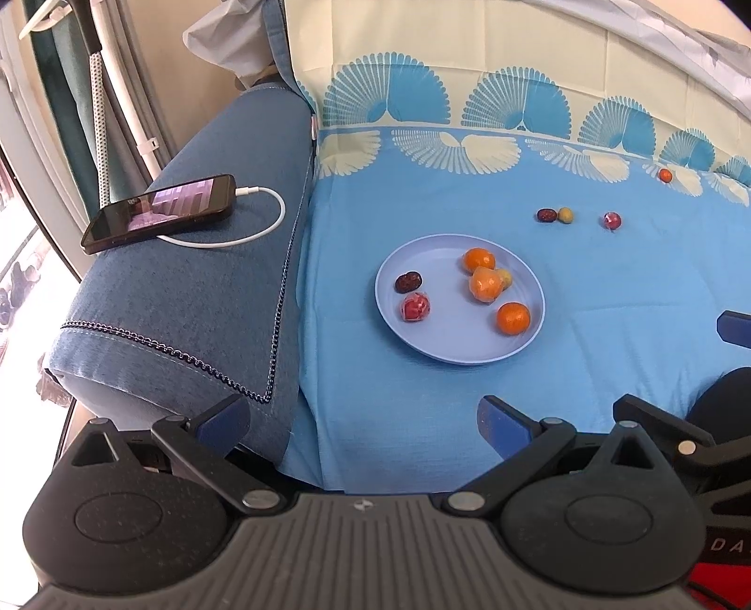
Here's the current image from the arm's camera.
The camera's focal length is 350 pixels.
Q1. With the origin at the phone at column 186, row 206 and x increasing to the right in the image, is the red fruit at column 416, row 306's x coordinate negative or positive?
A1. Positive

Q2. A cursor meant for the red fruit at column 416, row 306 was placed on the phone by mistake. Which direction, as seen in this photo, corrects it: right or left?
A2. Right

